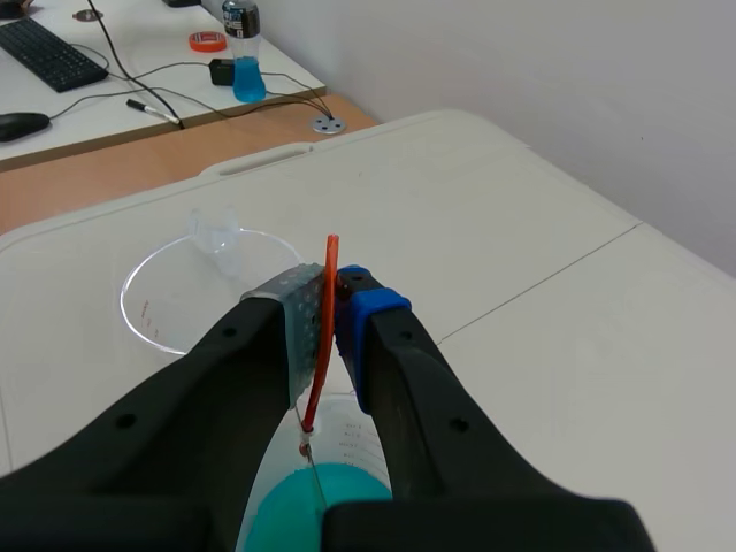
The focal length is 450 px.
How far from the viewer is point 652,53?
1.647 ft

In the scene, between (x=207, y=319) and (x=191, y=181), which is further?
(x=191, y=181)

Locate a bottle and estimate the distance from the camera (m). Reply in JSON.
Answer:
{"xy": [244, 51], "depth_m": 0.914}

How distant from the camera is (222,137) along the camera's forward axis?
2.915ft

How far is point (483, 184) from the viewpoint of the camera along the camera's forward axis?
47.0 centimetres

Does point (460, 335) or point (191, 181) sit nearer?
point (460, 335)

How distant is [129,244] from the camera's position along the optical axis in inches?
14.57

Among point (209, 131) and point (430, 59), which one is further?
point (209, 131)

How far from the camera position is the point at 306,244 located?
0.388m

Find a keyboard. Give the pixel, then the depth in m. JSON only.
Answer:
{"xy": [52, 53], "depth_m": 1.020}

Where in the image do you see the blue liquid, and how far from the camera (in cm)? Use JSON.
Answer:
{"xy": [285, 515], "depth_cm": 21.6}

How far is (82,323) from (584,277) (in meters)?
0.395

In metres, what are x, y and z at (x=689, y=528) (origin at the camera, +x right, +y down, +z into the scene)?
(0.176, 0.143, 0.249)

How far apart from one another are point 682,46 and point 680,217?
7.64 inches

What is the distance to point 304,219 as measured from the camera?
409 mm

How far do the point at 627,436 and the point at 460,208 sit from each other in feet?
0.789

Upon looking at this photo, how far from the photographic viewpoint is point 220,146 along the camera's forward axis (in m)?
0.866

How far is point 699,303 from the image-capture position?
370mm

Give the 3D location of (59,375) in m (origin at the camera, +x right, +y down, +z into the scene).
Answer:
(-0.204, 0.066, 0.288)

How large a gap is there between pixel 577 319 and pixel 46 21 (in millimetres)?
1494
